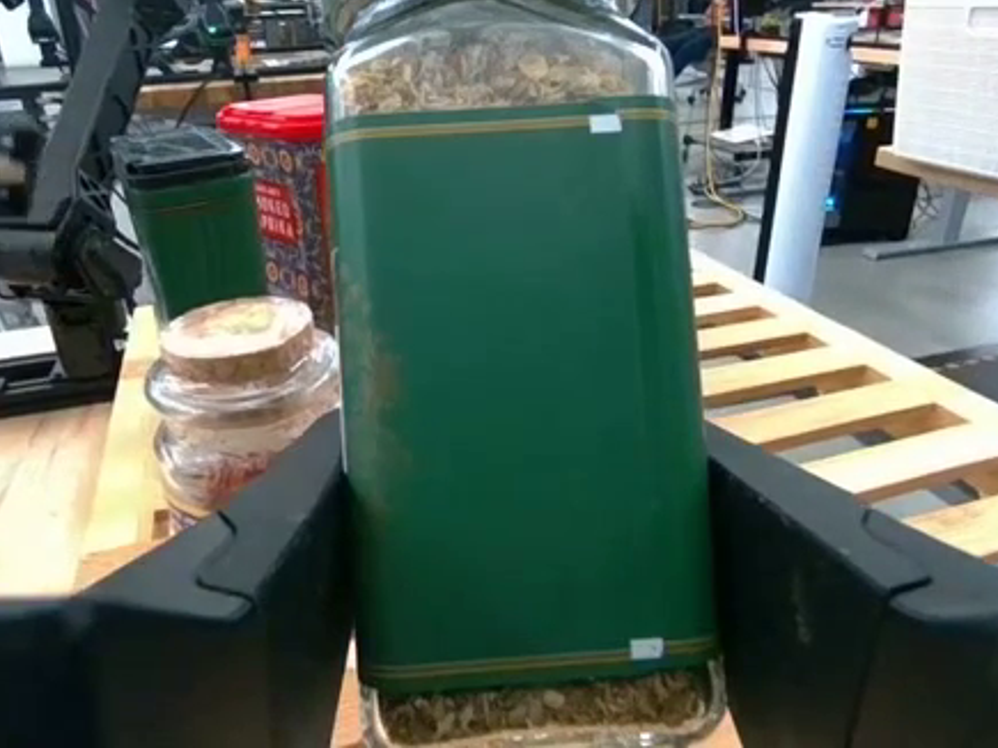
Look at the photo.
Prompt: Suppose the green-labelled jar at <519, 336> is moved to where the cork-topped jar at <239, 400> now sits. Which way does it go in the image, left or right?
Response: left

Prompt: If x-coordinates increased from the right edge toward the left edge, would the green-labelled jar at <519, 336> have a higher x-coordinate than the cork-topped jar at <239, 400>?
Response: no

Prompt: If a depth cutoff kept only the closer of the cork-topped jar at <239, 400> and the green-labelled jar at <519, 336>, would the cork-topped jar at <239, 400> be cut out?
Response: yes

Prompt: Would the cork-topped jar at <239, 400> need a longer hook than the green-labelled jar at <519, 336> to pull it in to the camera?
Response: yes

